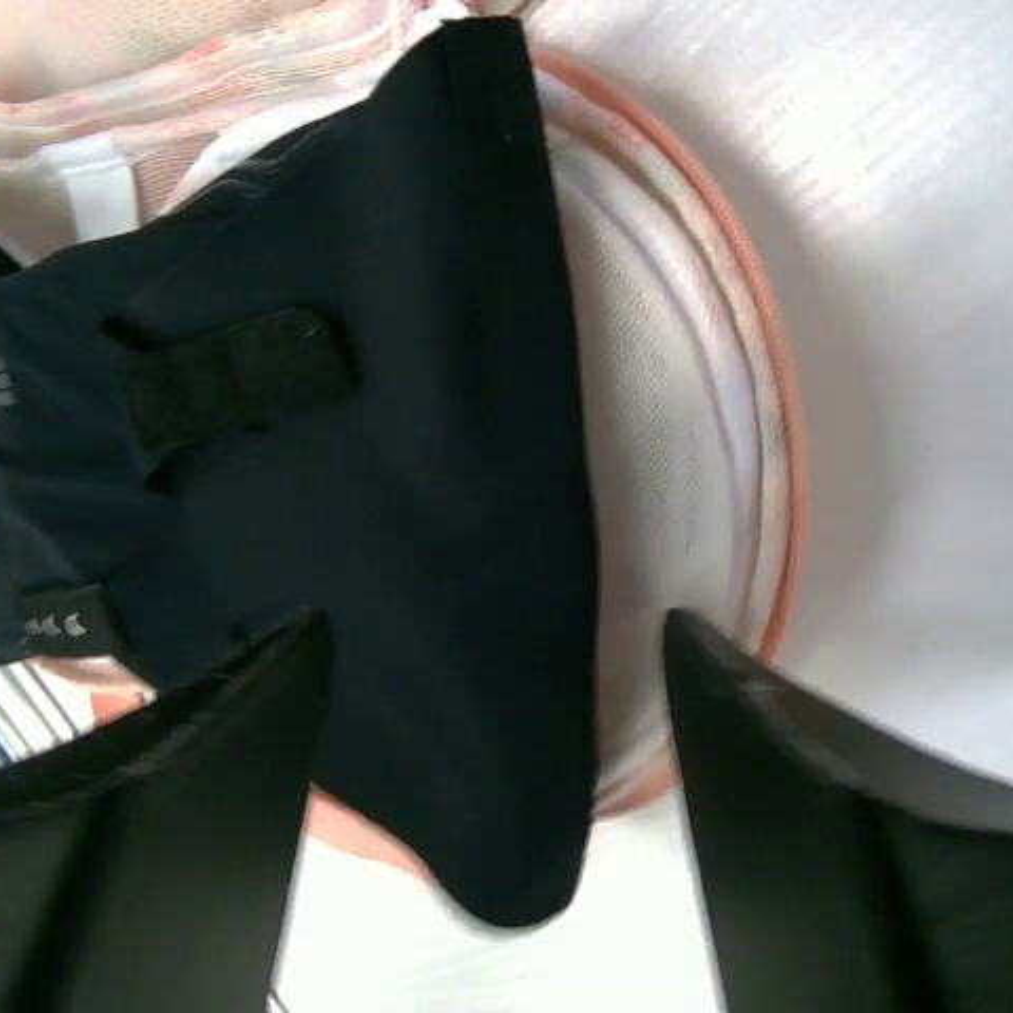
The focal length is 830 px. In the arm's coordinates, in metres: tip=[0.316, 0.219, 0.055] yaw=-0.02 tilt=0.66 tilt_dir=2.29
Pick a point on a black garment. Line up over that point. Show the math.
Black garment: pixel (264, 406)
Spot straight below the gripper: (502, 617)
Gap right in the image ≈ -0.050 m
Gap up in the image ≈ 0.034 m
Image right, in the arm's axes = (cos(yaw), sin(yaw)) = (cos(-0.02), sin(-0.02)) = (1.000, -0.020)
Image up, in the arm's axes = (-sin(yaw), cos(yaw)) = (0.020, 1.000)
Move = gap right * image right + gap up * image up = -0.050 * (1.000, -0.020) + 0.034 * (0.020, 1.000) = (-0.049, 0.035) m
New position = tip + move = (0.316, 0.219) + (-0.049, 0.035) = (0.267, 0.254) m
Length of the move = sqrt((-0.049)^2 + 0.035^2) = 0.060 m
Lined up already (within 0.02 m)? 0.060 >= 0.02, so no
